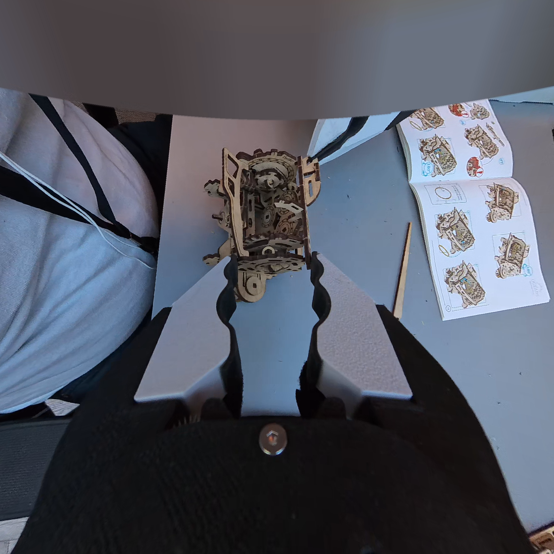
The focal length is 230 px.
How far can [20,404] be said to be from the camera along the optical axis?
0.802 feet

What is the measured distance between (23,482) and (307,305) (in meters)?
0.37

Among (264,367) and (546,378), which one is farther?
(546,378)

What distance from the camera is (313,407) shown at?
0.664 ft

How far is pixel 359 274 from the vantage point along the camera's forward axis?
23.2cm

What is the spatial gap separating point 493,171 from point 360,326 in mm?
330

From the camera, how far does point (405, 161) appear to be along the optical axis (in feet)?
0.87

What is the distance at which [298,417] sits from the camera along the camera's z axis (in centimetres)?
20.0

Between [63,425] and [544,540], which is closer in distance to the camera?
[544,540]

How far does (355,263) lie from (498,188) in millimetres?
202

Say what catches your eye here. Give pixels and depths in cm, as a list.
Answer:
- table (424, 352): 7.4 cm
- booklet (479, 209): 25.8 cm
- wooden model (265, 215): 17.3 cm

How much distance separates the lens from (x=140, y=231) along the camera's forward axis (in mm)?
257

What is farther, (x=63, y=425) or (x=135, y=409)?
(x=63, y=425)

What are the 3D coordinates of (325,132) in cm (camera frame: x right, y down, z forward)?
(3.3, -9.8, 15.7)

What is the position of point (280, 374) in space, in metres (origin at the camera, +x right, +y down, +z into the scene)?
(0.003, 0.086, 0.203)

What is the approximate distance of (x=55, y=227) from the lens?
0.19 meters

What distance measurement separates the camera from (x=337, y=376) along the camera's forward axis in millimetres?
67
